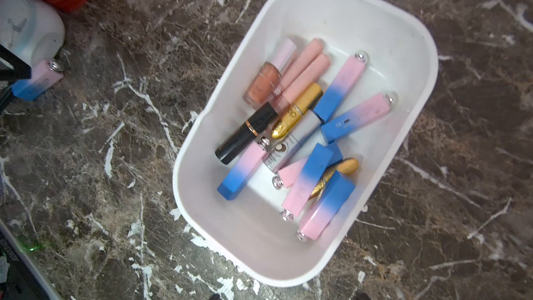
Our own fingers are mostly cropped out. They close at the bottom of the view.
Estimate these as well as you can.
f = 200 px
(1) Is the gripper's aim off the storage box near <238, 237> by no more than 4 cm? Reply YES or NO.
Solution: NO
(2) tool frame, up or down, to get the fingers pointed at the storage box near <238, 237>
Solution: down
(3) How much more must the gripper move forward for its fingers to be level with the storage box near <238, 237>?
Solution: 9.4 cm
